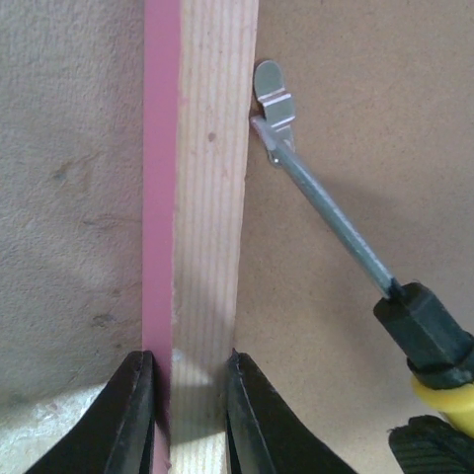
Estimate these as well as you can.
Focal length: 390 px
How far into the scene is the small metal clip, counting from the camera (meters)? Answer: Somewhere near 0.087 m.
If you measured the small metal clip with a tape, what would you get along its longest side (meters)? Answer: Roughly 0.022 m at its longest.
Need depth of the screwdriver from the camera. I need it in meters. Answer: That's 0.074 m.
